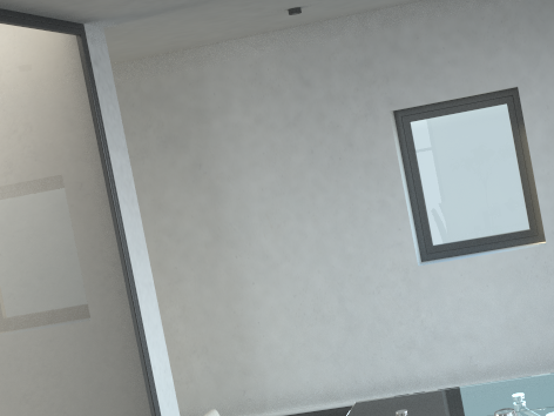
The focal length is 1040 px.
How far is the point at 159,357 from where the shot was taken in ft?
19.0

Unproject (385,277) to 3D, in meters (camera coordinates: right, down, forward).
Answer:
(0.76, 0.49, 7.30)

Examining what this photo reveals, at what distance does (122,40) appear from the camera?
647 centimetres

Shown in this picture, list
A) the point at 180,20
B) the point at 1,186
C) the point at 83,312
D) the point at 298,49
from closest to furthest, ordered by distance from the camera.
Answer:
the point at 1,186 < the point at 83,312 < the point at 180,20 < the point at 298,49

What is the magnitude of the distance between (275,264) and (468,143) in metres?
1.63

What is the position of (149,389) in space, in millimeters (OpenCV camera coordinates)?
(-665, 956, 5615)

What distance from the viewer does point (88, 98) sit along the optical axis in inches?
217

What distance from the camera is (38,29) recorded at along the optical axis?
5.10 metres

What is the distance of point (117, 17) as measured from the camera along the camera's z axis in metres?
5.56

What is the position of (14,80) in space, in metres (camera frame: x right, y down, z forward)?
(-1.17, -0.57, 4.80)

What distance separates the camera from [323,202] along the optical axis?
24.1 feet

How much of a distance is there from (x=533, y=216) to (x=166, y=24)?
290 cm

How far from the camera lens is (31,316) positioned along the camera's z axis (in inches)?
180

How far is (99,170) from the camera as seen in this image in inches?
216

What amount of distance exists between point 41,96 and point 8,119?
36cm

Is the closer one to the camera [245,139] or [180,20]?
[180,20]

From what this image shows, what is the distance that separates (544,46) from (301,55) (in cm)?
168

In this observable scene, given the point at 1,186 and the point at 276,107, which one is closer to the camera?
the point at 1,186

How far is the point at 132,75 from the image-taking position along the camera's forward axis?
25.0ft

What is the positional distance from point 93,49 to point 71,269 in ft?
4.27

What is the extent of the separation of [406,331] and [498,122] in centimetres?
161

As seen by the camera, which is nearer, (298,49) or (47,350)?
(47,350)

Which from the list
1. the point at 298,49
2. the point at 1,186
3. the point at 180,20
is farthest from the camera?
the point at 298,49
